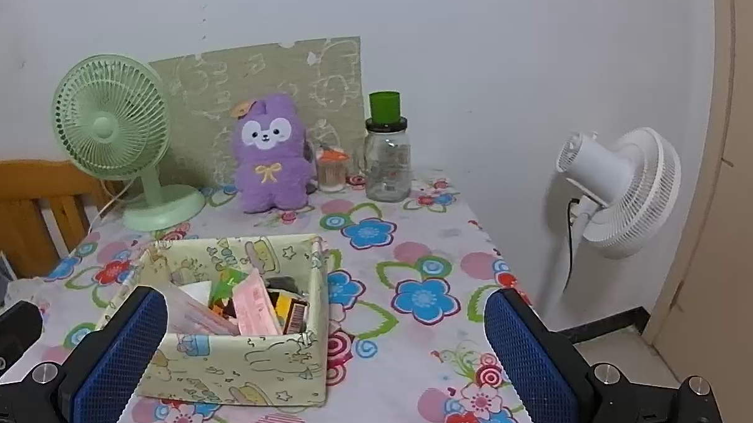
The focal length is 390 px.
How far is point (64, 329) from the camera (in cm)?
39.9
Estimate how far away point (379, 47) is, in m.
0.709
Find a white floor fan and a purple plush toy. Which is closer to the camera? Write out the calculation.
White floor fan: at (631, 179), depth ≈ 58.6 cm
Purple plush toy: at (270, 135), depth ≈ 67.9 cm
Comparison: 58.6 < 67.9
Closer: white floor fan
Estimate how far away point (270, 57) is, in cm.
71.5
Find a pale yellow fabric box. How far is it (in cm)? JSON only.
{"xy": [281, 371], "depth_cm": 27.9}
